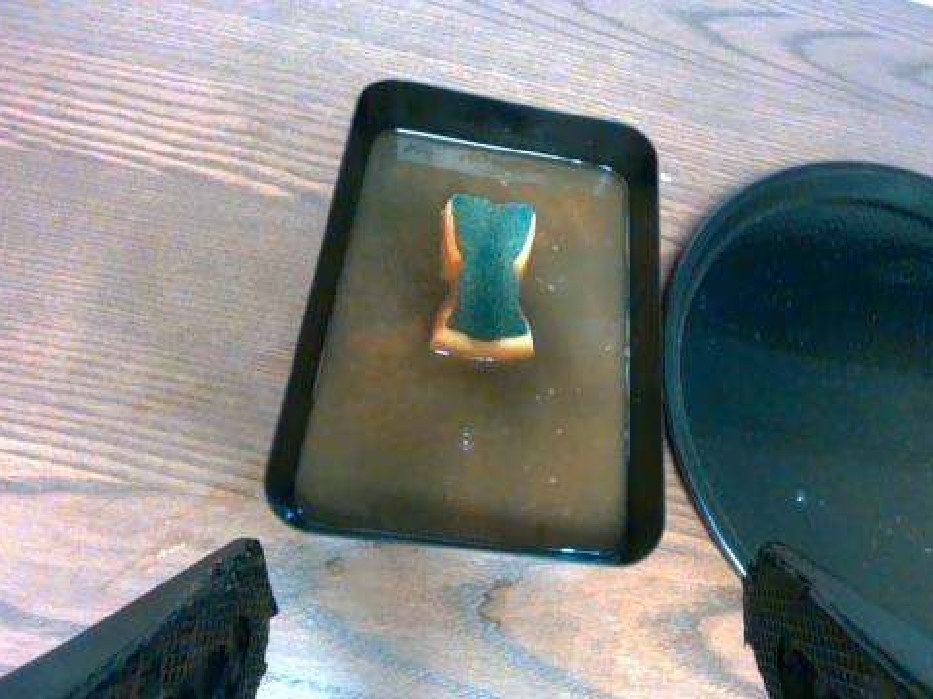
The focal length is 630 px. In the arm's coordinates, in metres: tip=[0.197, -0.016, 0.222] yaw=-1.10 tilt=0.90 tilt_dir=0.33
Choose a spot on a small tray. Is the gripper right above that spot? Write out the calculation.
Small tray: pixel (502, 484)
Spot straight below the gripper: (418, 617)
Error right in the image ≈ 0.039 m
Error up in the image ≈ 0.065 m
Image right, in the arm's axes = (cos(yaw), sin(yaw)) = (cos(-1.10), sin(-1.10)) = (0.454, -0.891)
Image up, in the arm's axes = (-sin(yaw), cos(yaw)) = (0.891, 0.454)
Move = error right × image right + error up × image up = 0.039 × (0.454, -0.891) + 0.065 × (0.891, 0.454) = (0.076, -0.005) m
New position = tip + move = (0.197, -0.016) + (0.076, -0.005) = (0.273, -0.021) m
Length of the move = √(0.076² + (-0.005)²) = 0.076 m
Lined up (within 0.02 m)? 0.076 ≥ 0.02, so no
